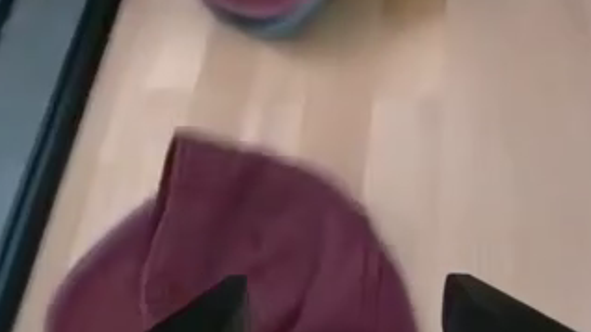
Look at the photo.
- Find the depth of point (229, 75). In meters, please.
- 0.485 m
- distance camera point (525, 17)
In meters, please.
- 0.423 m
- How far does point (400, 310) lie from the point of view of this shot? In meters, please.
- 0.337 m
- I'm wondering how far point (400, 297) is from point (508, 143). In meters, please.
- 0.122 m
- the depth at point (508, 143)? In meters, please.
- 0.380 m
- Is it the case that point (400, 297) is closer to the camera than point (422, 128)?
- Yes
